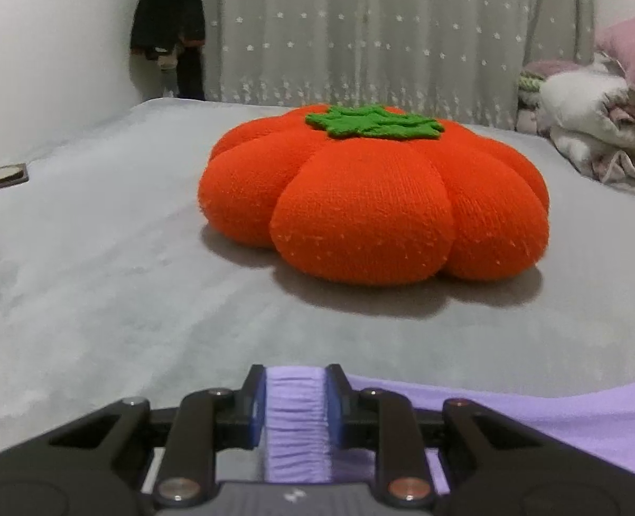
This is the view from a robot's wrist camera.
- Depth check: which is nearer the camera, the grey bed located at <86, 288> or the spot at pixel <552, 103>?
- the grey bed located at <86, 288>
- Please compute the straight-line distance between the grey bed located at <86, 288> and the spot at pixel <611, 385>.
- 0.413 m
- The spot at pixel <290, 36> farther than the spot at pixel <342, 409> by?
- 1.896 m
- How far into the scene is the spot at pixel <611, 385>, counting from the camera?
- 0.208 m
